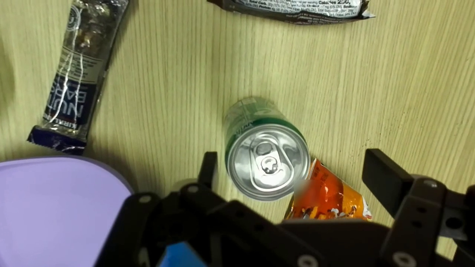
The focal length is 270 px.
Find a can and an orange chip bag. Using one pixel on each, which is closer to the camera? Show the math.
Can: pixel (266, 154), depth ~ 17.0 cm
Orange chip bag: pixel (327, 199), depth ~ 27.1 cm
Compare the depths: 17.0 < 27.1
Closer to the camera: can
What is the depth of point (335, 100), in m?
0.277
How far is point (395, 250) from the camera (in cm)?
7.4
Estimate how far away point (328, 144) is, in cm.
29.0
